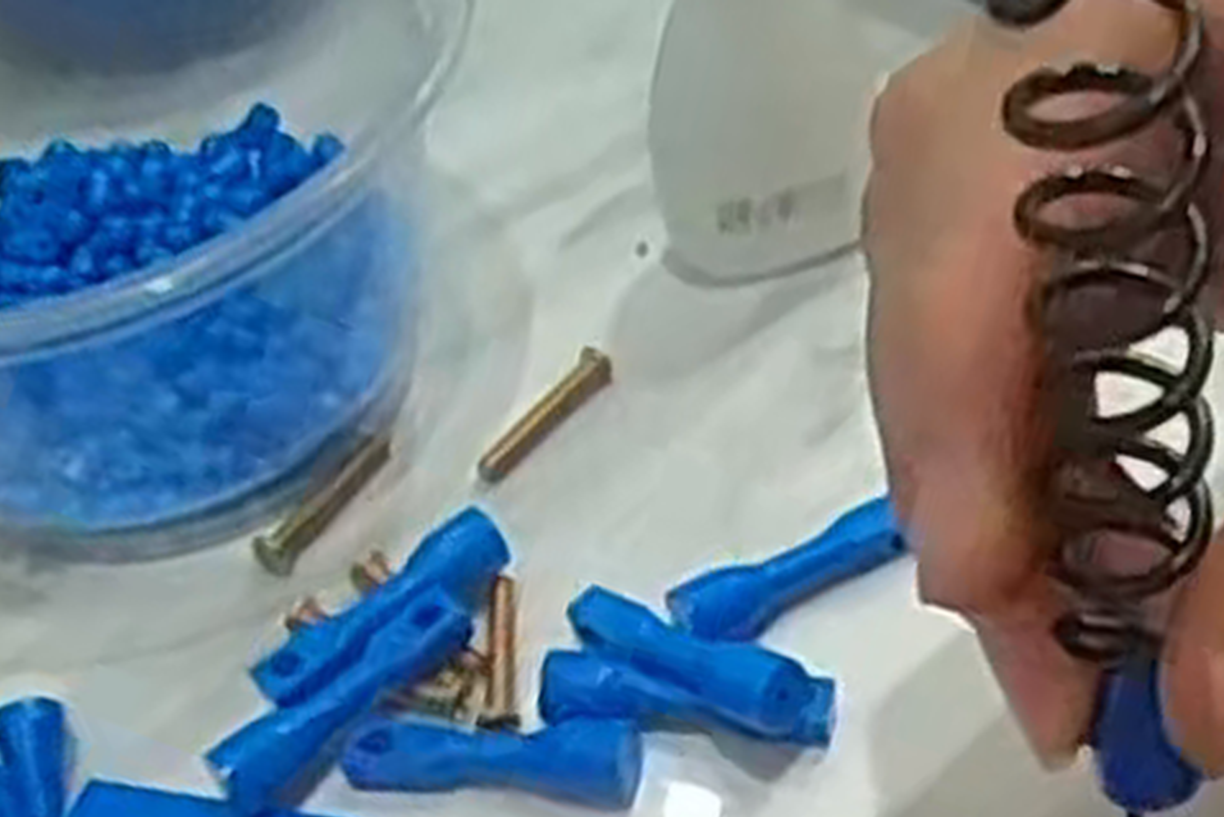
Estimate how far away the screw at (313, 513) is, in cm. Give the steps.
Edges: (259, 564), (392, 447)
Physical size ≈ 2.5 cm
Size in the image = √((392 − 259)² + (564 − 447)²) = 177 px
Focal length ≈ 1920 px
Distance from the camera = focal length × physical size / size in the image = 1920 × 2.5 / 177 = 27.1 cm
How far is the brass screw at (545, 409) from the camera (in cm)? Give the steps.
Edges: (607, 353), (484, 485)
Physical size ≈ 2.7 cm
Size in the image = √((607 − 484)² + (485 − 353)²) = 180 px
Distance from the camera = focal length × physical size / size in the image = 1920 × 2.7 / 180 = 28.8 cm
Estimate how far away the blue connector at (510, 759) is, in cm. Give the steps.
Edges: (345, 747), (641, 766)
Physical size ≈ 3.7 cm
Size in the image = √((641 − 345)² + (766 − 747)²) = 297 px
Distance from the camera = focal length × physical size / size in the image = 1920 × 3.7 / 297 = 23.9 cm
